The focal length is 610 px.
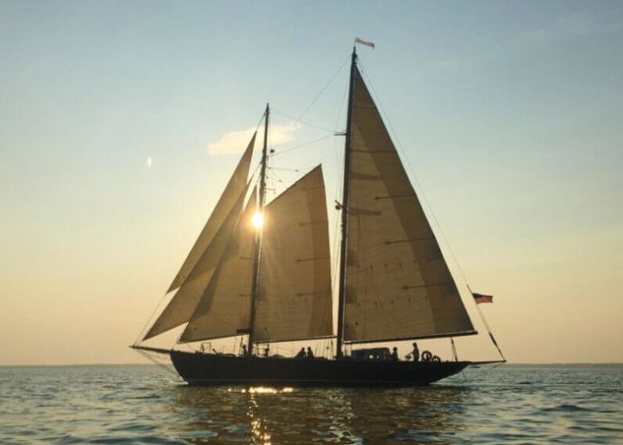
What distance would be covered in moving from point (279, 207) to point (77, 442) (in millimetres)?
27703

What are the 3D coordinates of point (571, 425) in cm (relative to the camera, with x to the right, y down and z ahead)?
(1160, 905, 2698)

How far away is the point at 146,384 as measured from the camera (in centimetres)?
6956

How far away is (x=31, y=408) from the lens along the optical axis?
3609 centimetres

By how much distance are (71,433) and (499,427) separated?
17.7 meters

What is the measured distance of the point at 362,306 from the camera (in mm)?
46125

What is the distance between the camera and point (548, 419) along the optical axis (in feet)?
96.4

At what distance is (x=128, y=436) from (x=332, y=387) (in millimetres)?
23421

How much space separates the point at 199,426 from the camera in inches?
982

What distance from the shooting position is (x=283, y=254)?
46.8 m

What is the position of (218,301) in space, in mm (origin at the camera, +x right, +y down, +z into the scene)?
(-6903, 5869, 44750)

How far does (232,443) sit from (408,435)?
6666mm

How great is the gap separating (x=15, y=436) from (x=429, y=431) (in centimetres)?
1631

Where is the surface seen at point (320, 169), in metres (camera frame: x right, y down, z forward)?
(0.68, -4.23, 48.09)

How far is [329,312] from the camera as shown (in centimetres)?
4631

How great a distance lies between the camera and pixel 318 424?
25250 mm

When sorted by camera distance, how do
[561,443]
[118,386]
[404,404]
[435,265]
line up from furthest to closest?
[118,386] → [435,265] → [404,404] → [561,443]

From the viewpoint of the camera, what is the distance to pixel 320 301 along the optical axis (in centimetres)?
4622

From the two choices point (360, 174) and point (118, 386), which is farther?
point (118, 386)

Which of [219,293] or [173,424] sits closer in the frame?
[173,424]

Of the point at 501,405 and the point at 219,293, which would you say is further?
the point at 219,293

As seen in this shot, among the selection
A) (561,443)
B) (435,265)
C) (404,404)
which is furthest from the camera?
(435,265)

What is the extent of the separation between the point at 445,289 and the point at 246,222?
15989 millimetres
